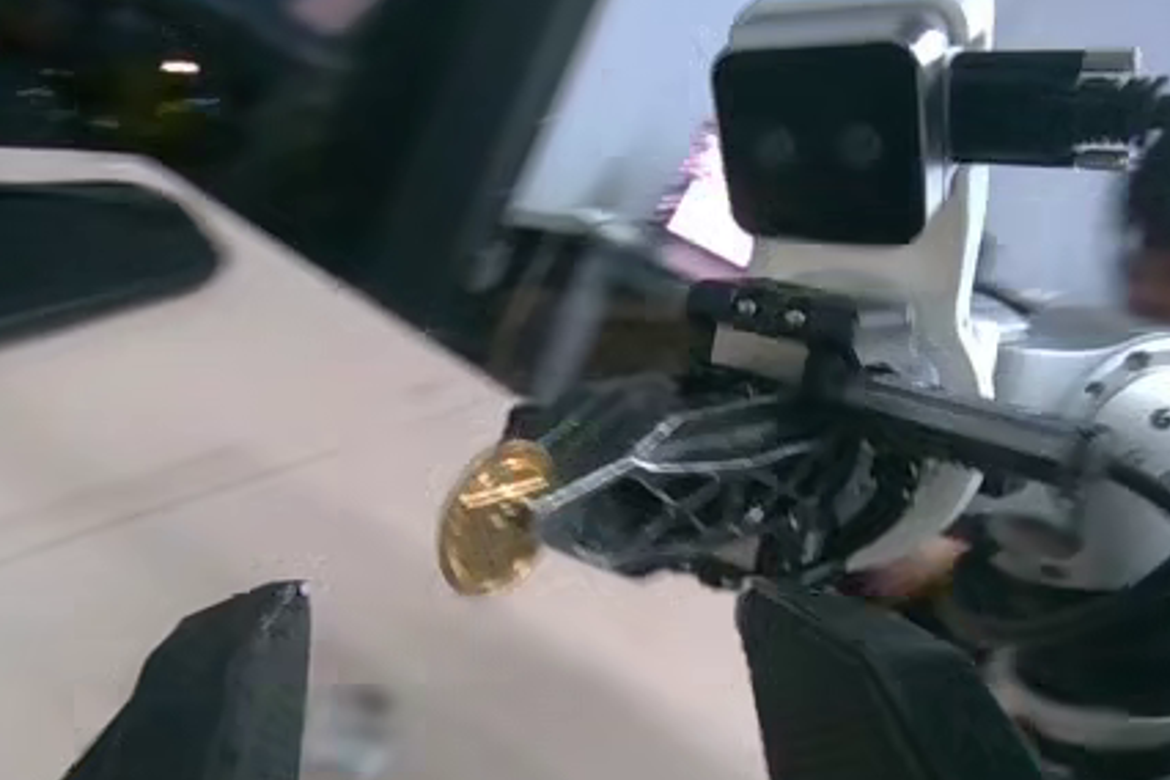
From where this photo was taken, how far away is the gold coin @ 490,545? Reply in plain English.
I'd estimate 15 cm.

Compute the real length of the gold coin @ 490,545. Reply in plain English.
Approximately 2 cm.

